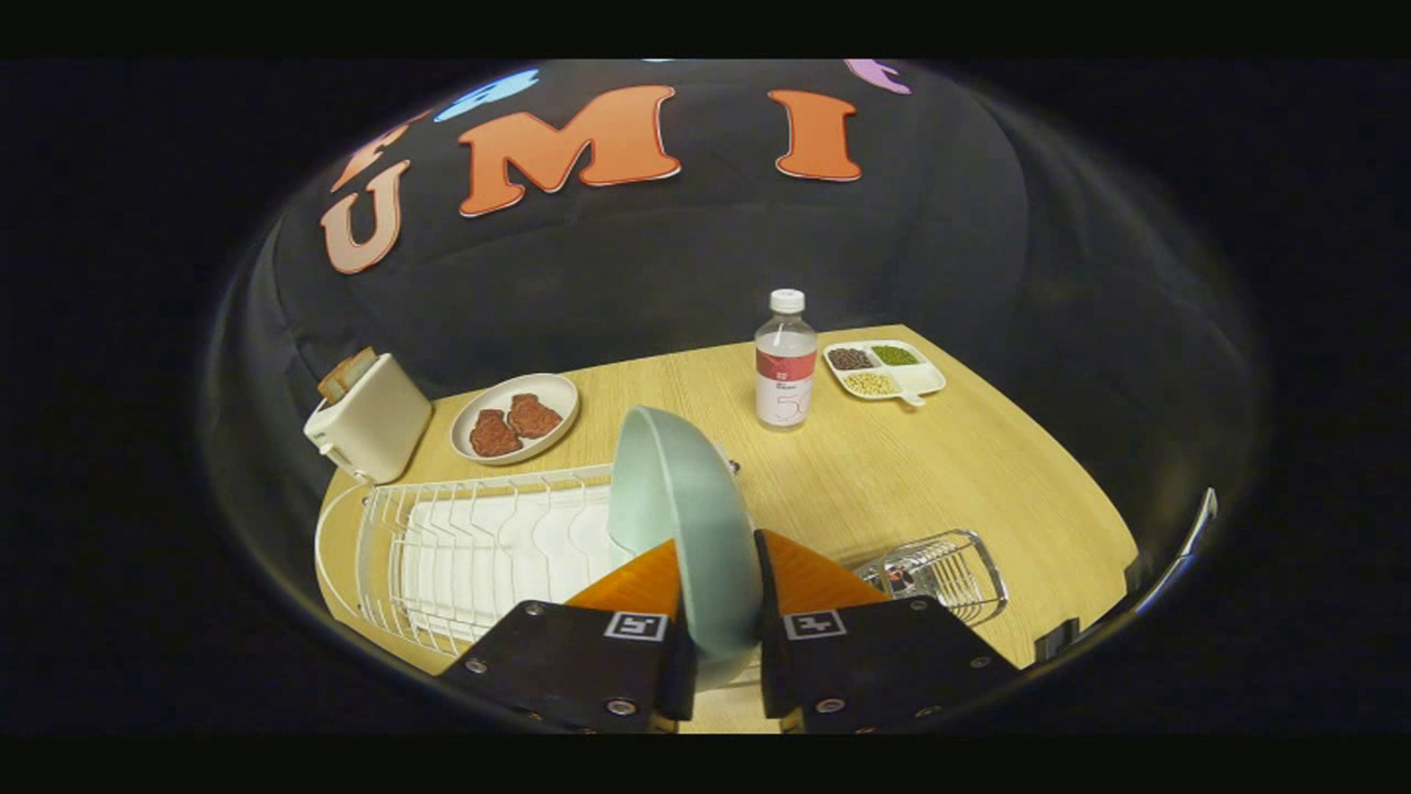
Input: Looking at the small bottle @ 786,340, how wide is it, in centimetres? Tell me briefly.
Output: It measures about 5.7 centimeters.
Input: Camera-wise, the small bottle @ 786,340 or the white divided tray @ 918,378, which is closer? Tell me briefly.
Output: That's the small bottle.
